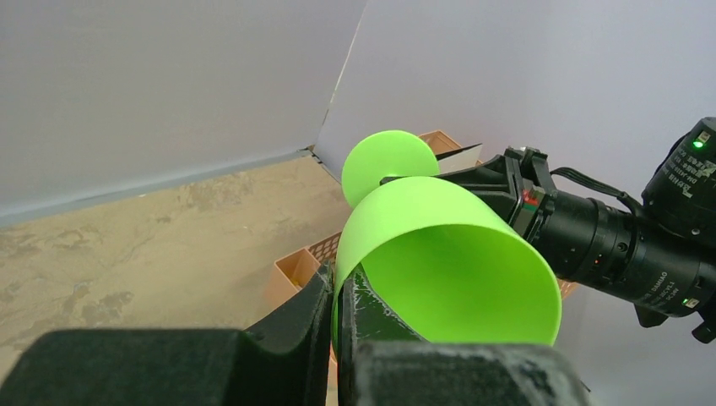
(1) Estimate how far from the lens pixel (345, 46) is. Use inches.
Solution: 32.4
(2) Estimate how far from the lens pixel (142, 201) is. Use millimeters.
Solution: 629
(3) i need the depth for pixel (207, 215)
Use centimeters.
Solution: 66.5
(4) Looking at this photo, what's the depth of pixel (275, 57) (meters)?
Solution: 0.695
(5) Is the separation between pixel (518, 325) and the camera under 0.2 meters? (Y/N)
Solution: Y
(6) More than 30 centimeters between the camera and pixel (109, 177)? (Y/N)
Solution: Y
